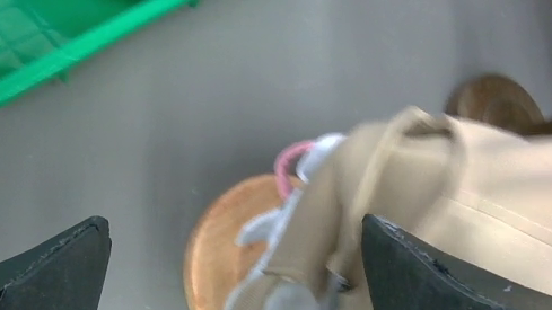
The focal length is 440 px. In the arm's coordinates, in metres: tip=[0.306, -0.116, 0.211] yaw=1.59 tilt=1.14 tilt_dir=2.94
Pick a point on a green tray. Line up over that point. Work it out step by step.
Green tray: pixel (2, 11)
Where the gripper would land: (125, 248)
Offset right in the image ≈ -0.097 m
Offset up in the image ≈ 0.165 m
Image right, in the arm's axes = (cos(yaw), sin(yaw)) = (cos(1.59), sin(1.59)) = (-0.019, 1.000)
Image up, in the arm's axes = (-sin(yaw), cos(yaw)) = (-1.000, -0.019)
Move = offset right × image right + offset up × image up = -0.097 × (-0.019, 1.000) + 0.165 × (-1.000, -0.019) = (-0.163, -0.100) m
Goal = tip + move = (0.306, -0.116) + (-0.163, -0.100) = (0.143, -0.216) m
Length of the move = √((-0.163)² + (-0.100)²) = 0.191 m
Lined up to begin with (within 0.02 m)? 0.191 ≥ 0.02, so no
